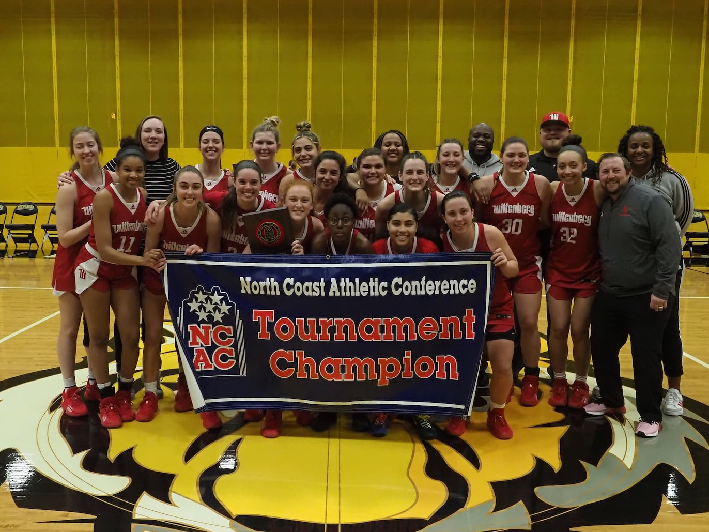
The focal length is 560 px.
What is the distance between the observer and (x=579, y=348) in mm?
3689

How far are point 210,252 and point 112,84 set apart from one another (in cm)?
1087

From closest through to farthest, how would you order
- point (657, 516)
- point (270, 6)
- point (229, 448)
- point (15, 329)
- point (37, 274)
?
point (657, 516)
point (229, 448)
point (15, 329)
point (37, 274)
point (270, 6)

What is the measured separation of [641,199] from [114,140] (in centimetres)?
1191

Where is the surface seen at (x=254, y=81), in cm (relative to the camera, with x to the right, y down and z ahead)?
(-220, -405, 1244)

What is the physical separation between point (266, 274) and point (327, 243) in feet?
1.36

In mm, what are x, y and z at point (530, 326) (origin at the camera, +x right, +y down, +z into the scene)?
(1149, 395, 3683)

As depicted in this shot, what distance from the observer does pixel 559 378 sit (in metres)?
3.85

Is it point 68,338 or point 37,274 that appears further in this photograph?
point 37,274

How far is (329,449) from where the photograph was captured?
3156 millimetres

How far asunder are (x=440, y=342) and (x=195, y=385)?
1.44 metres

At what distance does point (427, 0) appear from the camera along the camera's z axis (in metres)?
12.2

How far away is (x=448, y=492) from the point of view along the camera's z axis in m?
2.70

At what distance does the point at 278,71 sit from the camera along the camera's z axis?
1243 cm

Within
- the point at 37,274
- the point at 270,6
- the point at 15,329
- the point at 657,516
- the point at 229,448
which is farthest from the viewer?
the point at 270,6

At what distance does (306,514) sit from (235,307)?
1211 millimetres

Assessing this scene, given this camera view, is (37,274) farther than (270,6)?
No

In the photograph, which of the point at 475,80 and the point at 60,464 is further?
the point at 475,80

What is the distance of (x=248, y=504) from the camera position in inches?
102

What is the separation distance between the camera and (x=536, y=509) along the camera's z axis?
256cm

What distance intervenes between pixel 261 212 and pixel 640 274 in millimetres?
2219

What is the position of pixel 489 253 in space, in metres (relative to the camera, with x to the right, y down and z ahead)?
(0.74, -0.07, 3.10)

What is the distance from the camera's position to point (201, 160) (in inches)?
498
